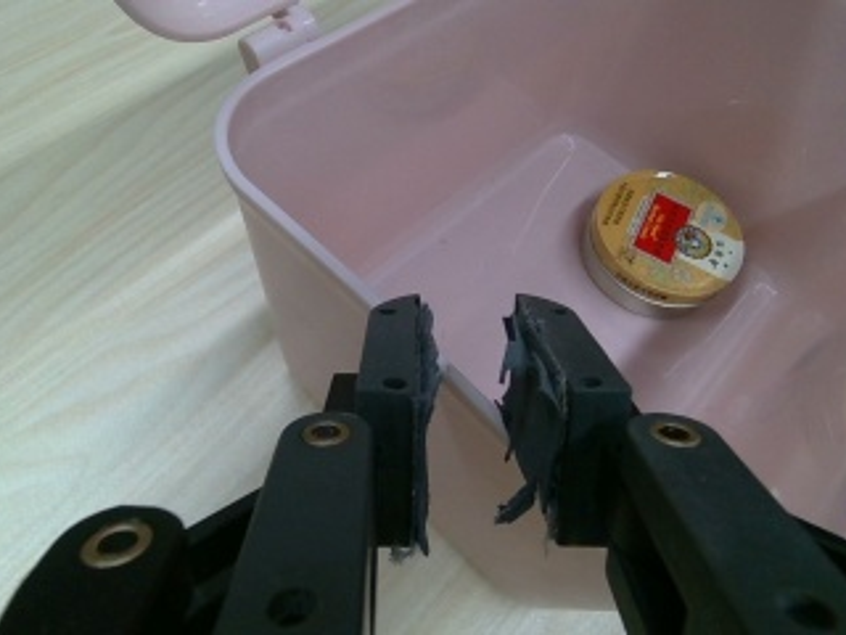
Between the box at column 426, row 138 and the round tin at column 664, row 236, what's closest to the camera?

the box

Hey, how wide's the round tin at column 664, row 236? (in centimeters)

6.7 cm

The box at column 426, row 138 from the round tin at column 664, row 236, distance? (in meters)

0.119 m

